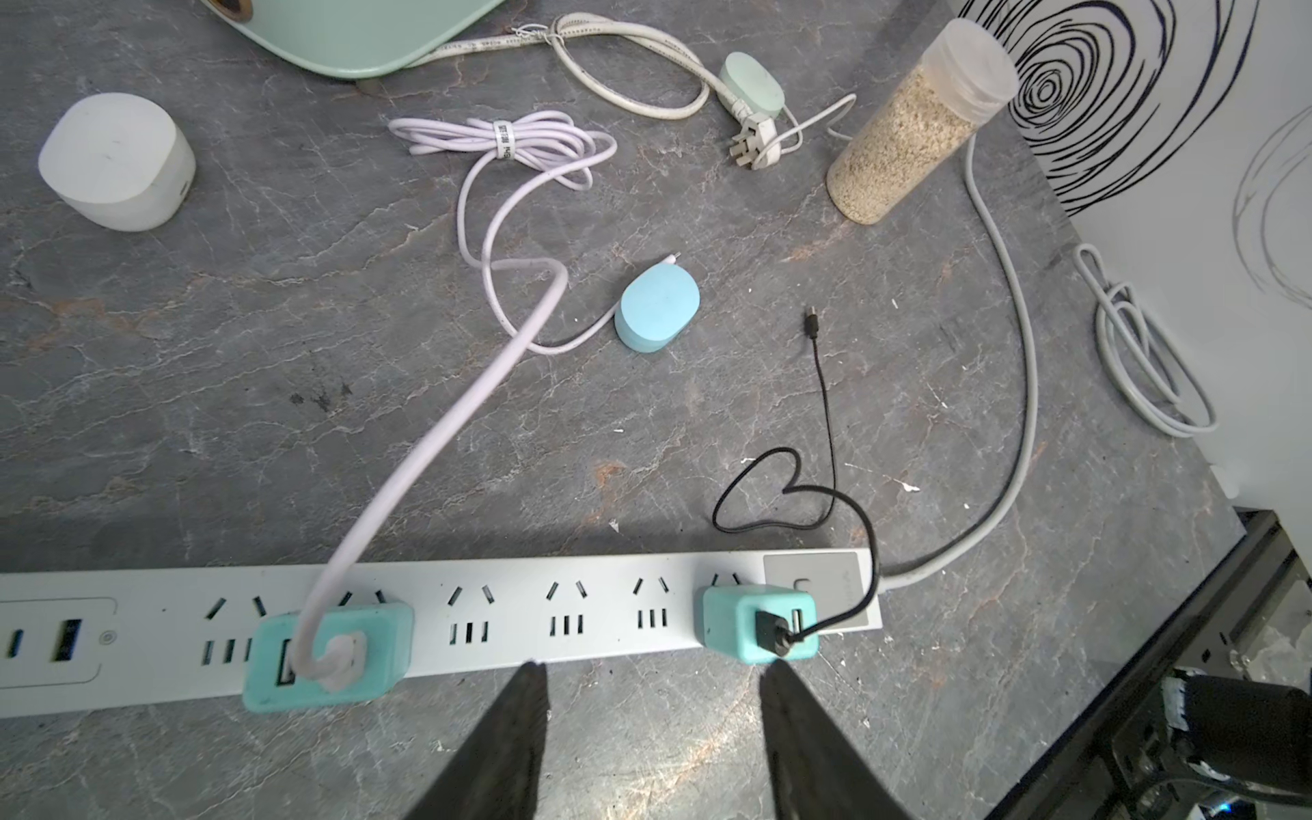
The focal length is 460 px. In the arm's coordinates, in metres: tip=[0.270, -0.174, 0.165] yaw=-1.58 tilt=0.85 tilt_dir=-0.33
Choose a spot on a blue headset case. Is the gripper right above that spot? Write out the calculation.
Blue headset case: at (656, 311)
Where the gripper would land: (556, 622)
Error right in the image ≈ 0.051 m
Error up in the image ≈ 0.165 m
Image right, in the arm's axes = (cos(yaw), sin(yaw)) = (cos(-1.58), sin(-1.58)) = (-0.009, -1.000)
Image up, in the arm's axes = (-sin(yaw), cos(yaw)) = (1.000, -0.009)
Move = error right * image right + error up * image up = 0.051 * (-0.009, -1.000) + 0.165 * (1.000, -0.009) = (0.165, -0.052) m
Goal = tip + move = (0.270, -0.174) + (0.165, -0.052) = (0.435, -0.226) m
Distance to move = sqrt(0.165^2 + (-0.052)^2) = 0.173 m
Lined up (within 0.02 m)? 0.173 >= 0.02, so no
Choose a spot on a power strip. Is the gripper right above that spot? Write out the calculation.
Power strip: at (496, 609)
Where the gripper would land: (556, 622)
Error right in the image ≈ -0.026 m
Error up in the image ≈ 0.006 m
Image right, in the arm's axes = (cos(yaw), sin(yaw)) = (cos(-1.58), sin(-1.58)) = (-0.009, -1.000)
Image up, in the arm's axes = (-sin(yaw), cos(yaw)) = (1.000, -0.009)
Move = error right * image right + error up * image up = -0.026 * (-0.009, -1.000) + 0.006 * (1.000, -0.009) = (0.006, 0.026) m
Goal = tip + move = (0.270, -0.174) + (0.006, 0.026) = (0.276, -0.148) m
Distance to move = sqrt(0.006^2 + 0.026^2) = 0.027 m
Lined up (within 0.02 m)? 0.027 >= 0.02, so no
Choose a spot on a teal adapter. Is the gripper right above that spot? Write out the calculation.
Teal adapter: at (389, 648)
Where the gripper would land: (556, 622)
Error right in the image ≈ -0.062 m
Error up in the image ≈ -0.004 m
Image right, in the arm's axes = (cos(yaw), sin(yaw)) = (cos(-1.58), sin(-1.58)) = (-0.009, -1.000)
Image up, in the arm's axes = (-sin(yaw), cos(yaw)) = (1.000, -0.009)
Move = error right * image right + error up * image up = -0.062 * (-0.009, -1.000) + (-0.004) * (1.000, -0.009) = (-0.003, 0.062) m
Goal = tip + move = (0.270, -0.174) + (-0.003, 0.062) = (0.267, -0.112) m
Distance to move = sqrt((-0.003)^2 + 0.062^2) = 0.062 m
Lined up (within 0.02 m)? 0.062 >= 0.02, so no
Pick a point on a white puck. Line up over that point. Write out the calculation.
White puck: at (117, 166)
Where the gripper would land: (556, 622)
Error right in the image ≈ -0.210 m
Error up in the image ≈ 0.185 m
Image right, in the arm's axes = (cos(yaw), sin(yaw)) = (cos(-1.58), sin(-1.58)) = (-0.009, -1.000)
Image up, in the arm's axes = (-sin(yaw), cos(yaw)) = (1.000, -0.009)
Move = error right * image right + error up * image up = -0.210 * (-0.009, -1.000) + 0.185 * (1.000, -0.009) = (0.187, 0.208) m
Goal = tip + move = (0.270, -0.174) + (0.187, 0.208) = (0.457, 0.034) m
Distance to move = sqrt(0.187^2 + 0.208^2) = 0.280 m
Lined up already (within 0.02 m)? 0.280 >= 0.02, so no
